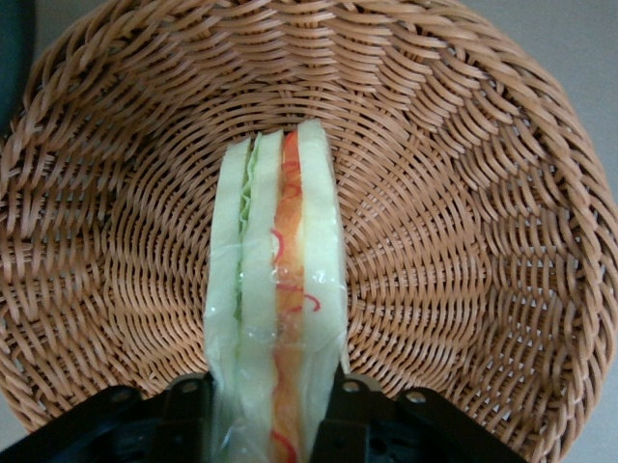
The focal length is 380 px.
### What's the length of the vector from the point at x=520, y=102 to the triangular white-bread sandwich @ x=278, y=288, in cm? Tell me briefly.
Around 11.5 centimeters, point to point.

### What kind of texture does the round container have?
A woven, wicker-like texture

### What's farther from the viewpoint: the point at x=2, y=297 or the point at x=220, y=340? Tell me briefly.
The point at x=2, y=297 is the farther one.

### Distance of the point at x=525, y=136 relative to the point at x=222, y=137, in cm? Tell me briefly.
Estimated: 13.8 centimeters.

### Give the depth of the triangular white-bread sandwich @ x=278, y=288 relative to the camera. I need it in cm. Tell me briefly.
It's roughly 13.1 centimeters from the lens.

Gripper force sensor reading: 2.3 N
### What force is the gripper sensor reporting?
2.3 N

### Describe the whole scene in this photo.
A sandwich in clear plastic wrap, with white bread and green and orange-red fillings, is held between black gripper fingers. Below it is a round, light-brown woven basket. The basket sits on a plain grey surface.

